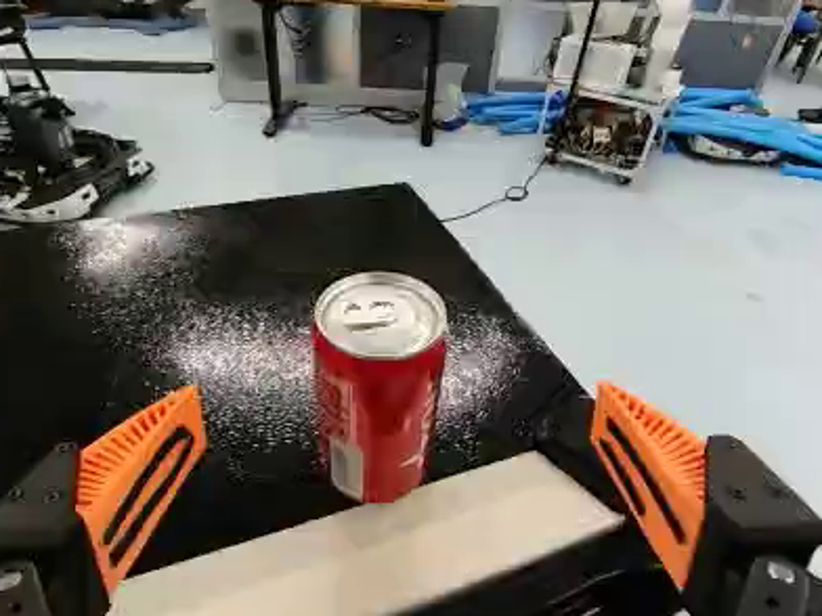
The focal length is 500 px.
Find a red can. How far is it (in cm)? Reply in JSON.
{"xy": [380, 321], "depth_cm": 20.2}
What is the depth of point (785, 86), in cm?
416.3
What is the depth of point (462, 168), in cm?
258.0
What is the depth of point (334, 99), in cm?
319.5
